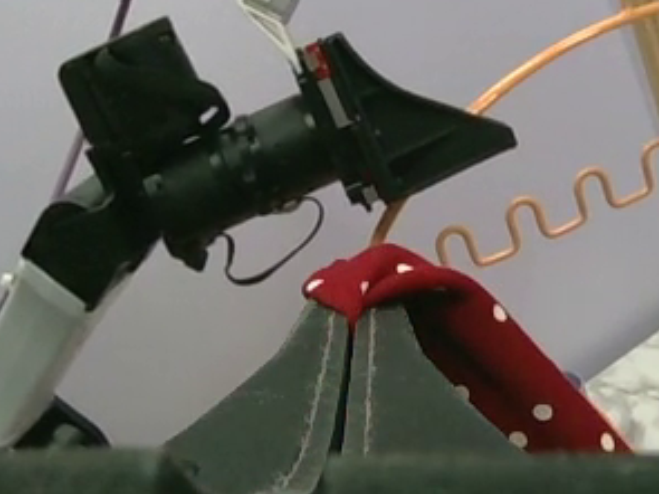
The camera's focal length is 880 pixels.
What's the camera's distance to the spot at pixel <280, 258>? 996 mm
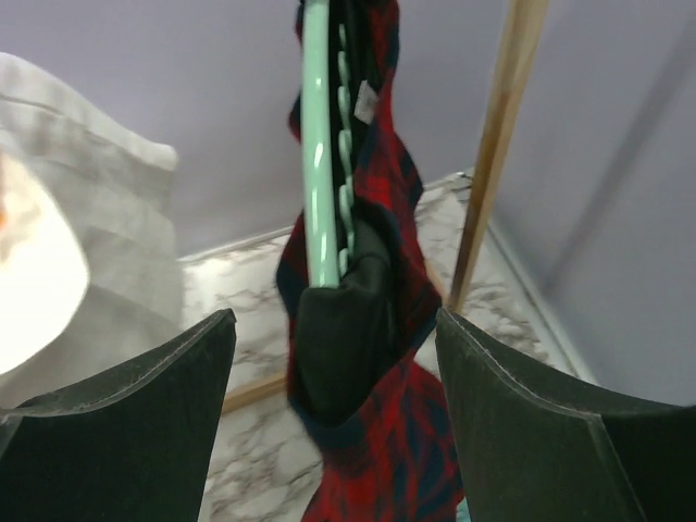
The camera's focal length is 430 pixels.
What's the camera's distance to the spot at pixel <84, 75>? 486 mm
